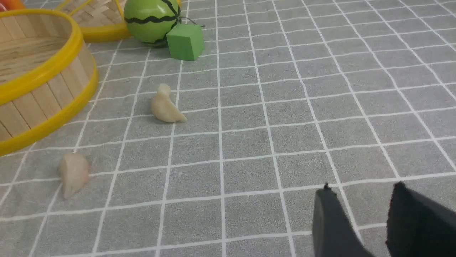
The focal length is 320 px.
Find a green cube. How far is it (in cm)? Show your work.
Pixel: (184, 36)
Opposite edges: (167, 42), (203, 42)
Apparent size = 203 - 167 = 36 px
Actual size ~ 4.8 cm
Distance from the camera = focal length * actual size / apparent size = 320 * 4.8 / 36 = 42.7 cm
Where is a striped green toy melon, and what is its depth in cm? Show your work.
Pixel: (152, 15)
Opposite edges: (126, 23), (177, 23)
Apparent size = 177 - 126 = 51 px
Actual size ~ 6.6 cm
Distance from the camera = focal length * actual size / apparent size = 320 * 6.6 / 51 = 41.4 cm
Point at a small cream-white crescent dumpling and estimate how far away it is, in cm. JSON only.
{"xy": [165, 111], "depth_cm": 33.3}
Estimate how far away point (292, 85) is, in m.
0.370
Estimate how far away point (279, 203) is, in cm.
25.7
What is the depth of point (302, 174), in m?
0.276
